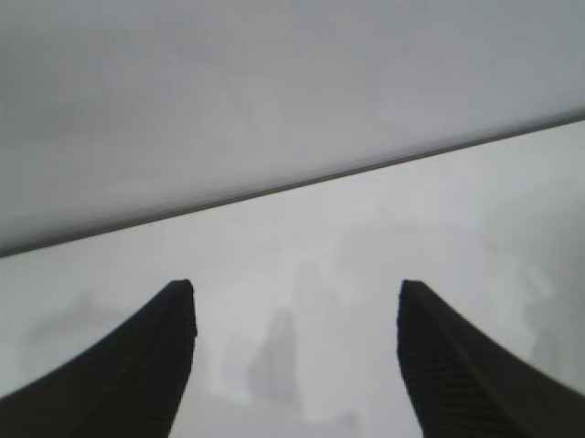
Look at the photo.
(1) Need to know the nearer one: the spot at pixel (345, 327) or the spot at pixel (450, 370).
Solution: spot at pixel (450, 370)
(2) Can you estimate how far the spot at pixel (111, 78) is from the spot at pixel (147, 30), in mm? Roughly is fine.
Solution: 29
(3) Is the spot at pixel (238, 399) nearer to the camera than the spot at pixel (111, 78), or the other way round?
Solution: spot at pixel (111, 78)
